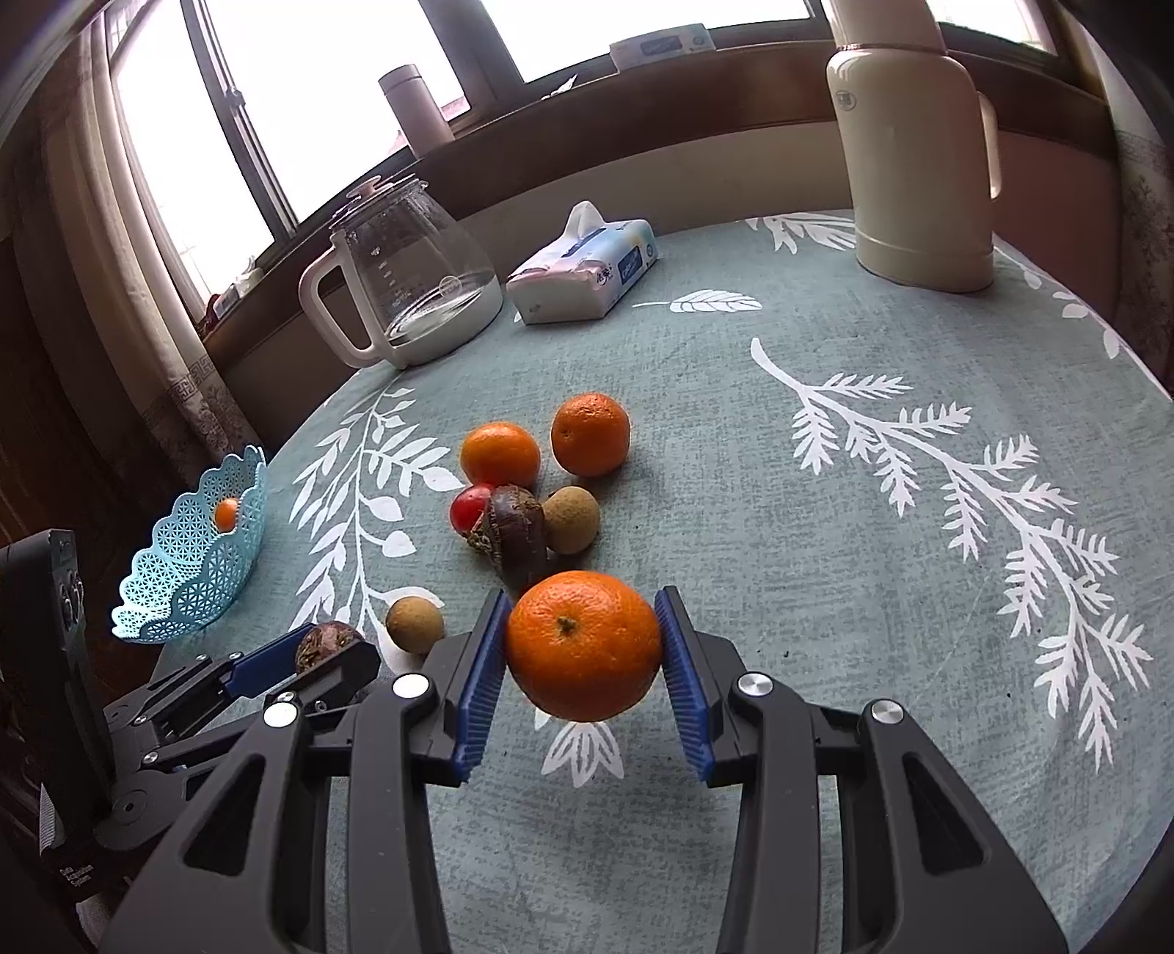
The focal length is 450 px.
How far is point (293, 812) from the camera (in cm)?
4.3
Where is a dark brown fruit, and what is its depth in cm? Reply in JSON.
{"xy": [323, 641], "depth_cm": 15.9}
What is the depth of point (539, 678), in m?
0.097
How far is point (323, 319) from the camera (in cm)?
37.5
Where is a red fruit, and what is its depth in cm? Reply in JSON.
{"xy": [467, 508], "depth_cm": 20.1}
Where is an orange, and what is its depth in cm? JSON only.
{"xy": [580, 634], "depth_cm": 9.8}
